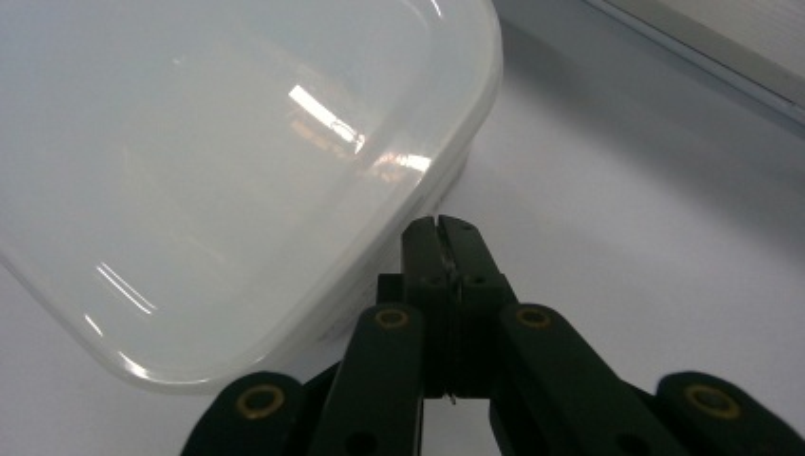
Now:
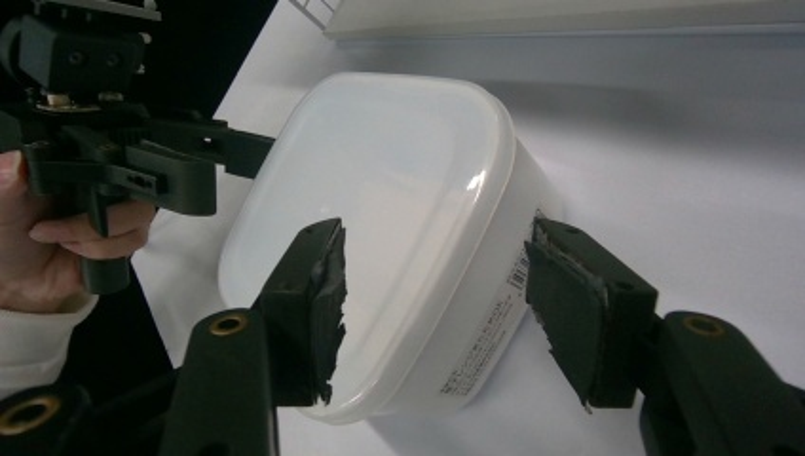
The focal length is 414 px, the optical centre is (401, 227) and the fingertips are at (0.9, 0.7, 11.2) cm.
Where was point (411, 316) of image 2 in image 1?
[321, 279]
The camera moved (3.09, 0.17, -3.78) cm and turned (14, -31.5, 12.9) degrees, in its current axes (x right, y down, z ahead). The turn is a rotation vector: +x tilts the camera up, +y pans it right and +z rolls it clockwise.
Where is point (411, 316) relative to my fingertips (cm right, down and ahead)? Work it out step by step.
Match in image 1: (321, 279)
Lens distortion: small
Without the rotation = (321, 279) rotated by (-14, 31.5, -12.9) degrees = (587, 386)
Disparity in x = 587 − 411 = 176 px
Pixels from centre = 587 − 401 = 186 px
Depth = (focal length × move right − pixels from centre × move ahead) / disparity = (414 × 3.09 − 186 × (-3.78)) / 176 = (1279.26 − (-703.08)) / 176 = 1982.34 / 176 = 11.3 cm
Right of the camera = (x − centre x) × depth / focal length = (411 − 401) × 11.3 / 414 = 0.3 cm
Down from the camera = (y − centre y) × depth / focal length = (316 − 227) × 11.3 / 414 = 2.4 cm
From the fingertips = (right, down, depth) − fingertips = (0.3, 2.4, 11.3) − (0.9, 0.7, 11.2) = (-0.6, 1.7, 0.1) cm
Between the fingers? maybe
